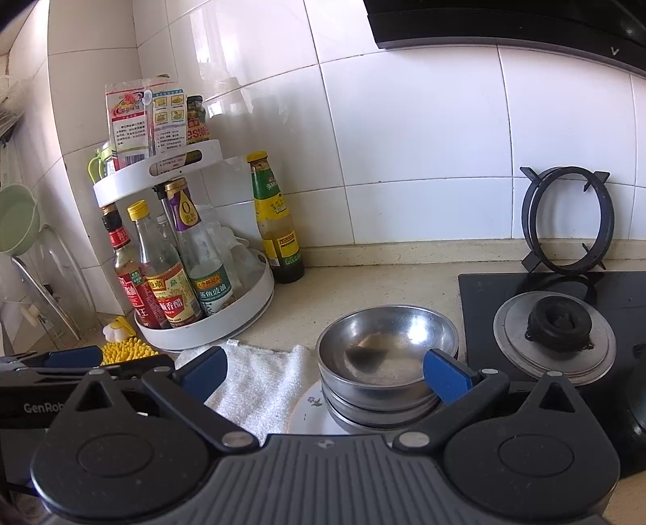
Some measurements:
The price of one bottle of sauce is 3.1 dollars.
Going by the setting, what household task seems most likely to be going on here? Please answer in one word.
Cooking
If I drew a straight line from the loose pan support seen at (x=565, y=226) to the surface at (x=428, y=62), how long would it be (millimeters)? Return JSON.
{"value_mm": 422}
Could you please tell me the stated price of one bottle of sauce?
One bottle of sauce costs 3.1 dollars.
How far is the surface at (x=428, y=62) from me, looking through this camera (millimeters)? Return JSON.
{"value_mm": 419}
Which is closer: the surface at (x=516, y=118), the surface at (x=379, y=493)? Return JSON.
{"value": "surface at (x=379, y=493)"}
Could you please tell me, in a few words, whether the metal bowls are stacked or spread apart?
Stacked together
How far away from the viewer does the loose pan support seen at (x=565, y=226) sit (millimeters)? Return JSON.
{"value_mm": 465}
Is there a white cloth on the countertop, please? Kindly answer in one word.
Yes
